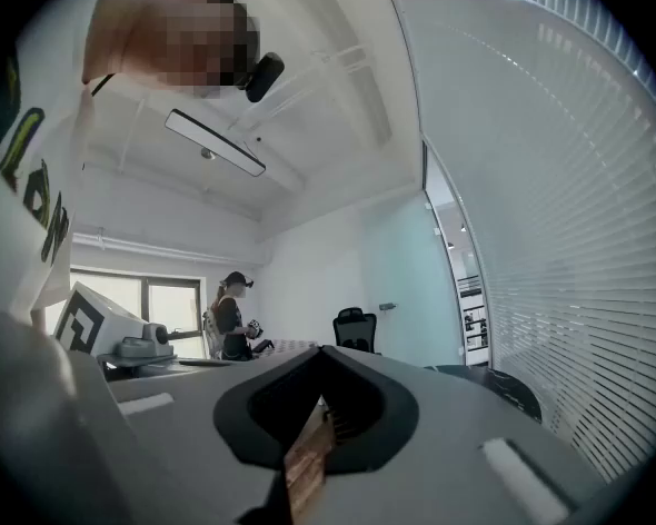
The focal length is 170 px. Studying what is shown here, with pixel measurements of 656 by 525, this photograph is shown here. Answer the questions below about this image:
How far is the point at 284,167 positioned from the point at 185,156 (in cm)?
155.6

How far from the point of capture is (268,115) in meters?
1.548

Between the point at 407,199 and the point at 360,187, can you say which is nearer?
the point at 407,199

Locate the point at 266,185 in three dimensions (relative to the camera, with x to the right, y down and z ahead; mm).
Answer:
(-1118, -1413, 2806)

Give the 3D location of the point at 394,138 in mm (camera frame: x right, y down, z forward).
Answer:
(1040, -1939, 2198)

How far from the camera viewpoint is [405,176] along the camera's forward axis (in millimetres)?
2067

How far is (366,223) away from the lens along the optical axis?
7.391 feet

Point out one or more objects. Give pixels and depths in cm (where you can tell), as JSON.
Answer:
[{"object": "person", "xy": [227, 316], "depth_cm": 134.1}, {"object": "tabletop", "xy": [505, 389]}, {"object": "blinds", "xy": [547, 205]}, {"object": "chair", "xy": [355, 328], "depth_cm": 182.0}]

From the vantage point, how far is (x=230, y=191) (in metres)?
2.706

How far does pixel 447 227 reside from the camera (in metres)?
2.388

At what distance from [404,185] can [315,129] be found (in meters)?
1.482

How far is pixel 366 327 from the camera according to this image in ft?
5.789

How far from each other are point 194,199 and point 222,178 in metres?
0.606

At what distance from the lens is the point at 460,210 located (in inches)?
37.36

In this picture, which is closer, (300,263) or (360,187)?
(360,187)

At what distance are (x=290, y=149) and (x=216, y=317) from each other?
2.485 metres

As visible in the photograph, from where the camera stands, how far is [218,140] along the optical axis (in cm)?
129.9

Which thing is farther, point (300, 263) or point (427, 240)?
point (300, 263)
